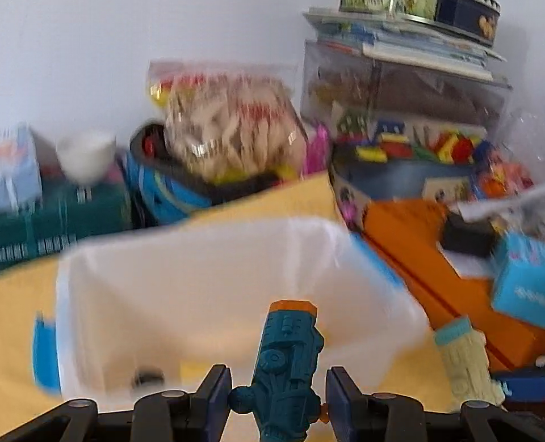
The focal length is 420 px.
1. What's the distance from my viewpoint to the green box at pixel (50,230)? Answer in a sentence.
The picture puts the green box at pixel (50,230) at a depth of 54.0 cm.
2. depth of the teal toy at pixel (287,377)
Answer in a sentence.
The estimated depth of the teal toy at pixel (287,377) from the camera is 13.1 cm.
3. 60 cm: is the point at (374,264) farther than that from the camera? Return a boolean.
false
4. Estimate the distance from the camera to the white plastic container at pixel (221,287). Answer in a sentence.
From where the picture was taken, the white plastic container at pixel (221,287) is about 42.4 cm away.
5. The round tin at pixel (420,0) is less than 20 cm from camera, true? Return a boolean.
false
6. What's the extra depth of the snack bag at pixel (227,127) beyond the orange box at pixel (425,241)? Answer in a sentence.
The offset in depth of the snack bag at pixel (227,127) relative to the orange box at pixel (425,241) is 9.9 cm.
7. Distance of the point at (399,304) from camera < 10 cm? Return a boolean.
false
